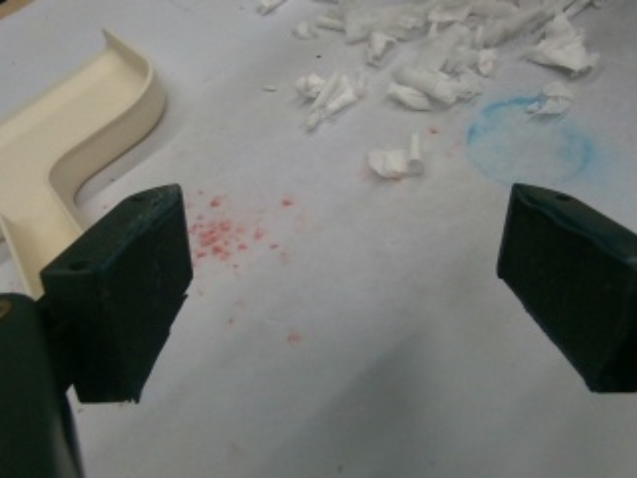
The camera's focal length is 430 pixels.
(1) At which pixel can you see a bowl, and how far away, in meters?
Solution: bowl not found
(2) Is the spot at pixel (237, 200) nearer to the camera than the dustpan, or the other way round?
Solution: spot at pixel (237, 200)
